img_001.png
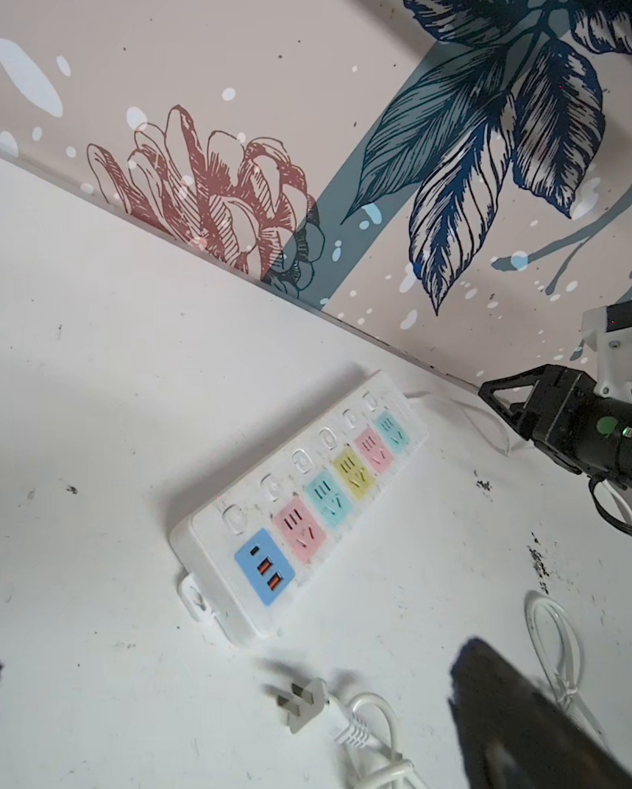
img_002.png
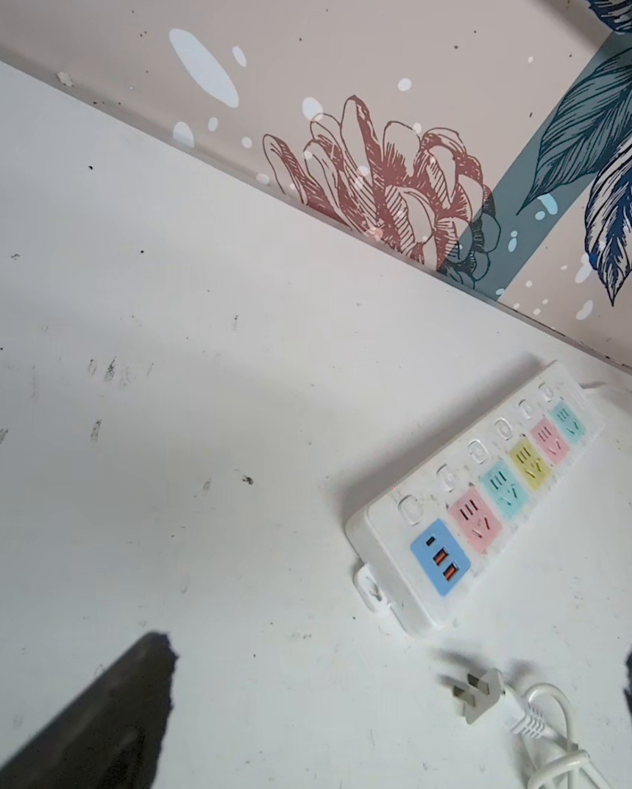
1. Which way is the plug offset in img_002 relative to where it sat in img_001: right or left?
Right
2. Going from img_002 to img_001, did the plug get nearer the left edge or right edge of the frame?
Left edge
